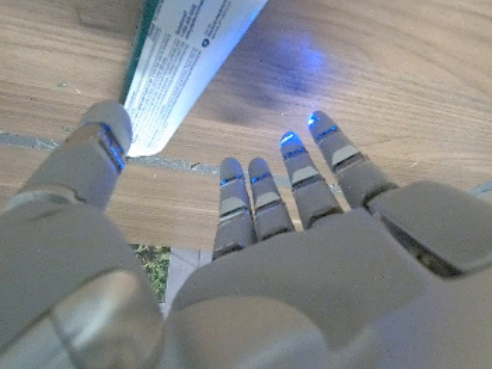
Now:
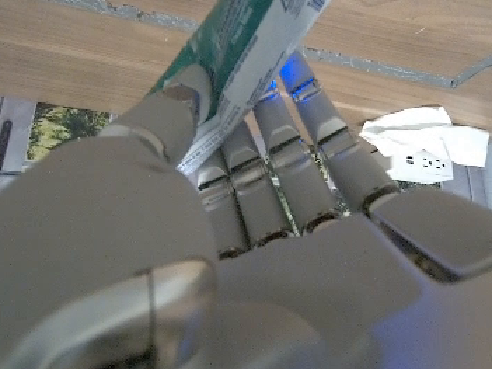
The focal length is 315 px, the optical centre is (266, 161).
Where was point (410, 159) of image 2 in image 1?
hidden
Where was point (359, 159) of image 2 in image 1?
moved
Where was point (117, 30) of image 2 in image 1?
hidden
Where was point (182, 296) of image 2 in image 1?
moved
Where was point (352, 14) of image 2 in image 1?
hidden
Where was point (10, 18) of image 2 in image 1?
out of view
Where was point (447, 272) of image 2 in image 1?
on the gripper
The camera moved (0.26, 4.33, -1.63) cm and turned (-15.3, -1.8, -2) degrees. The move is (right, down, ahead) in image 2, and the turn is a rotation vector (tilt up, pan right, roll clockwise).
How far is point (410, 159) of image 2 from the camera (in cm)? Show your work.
Match in image 1: hidden, so can't triangulate
Depth ≈ 55.2 cm
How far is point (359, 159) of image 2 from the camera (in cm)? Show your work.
Match in image 1: it moved, so can't triangulate
Depth ≈ 11.0 cm
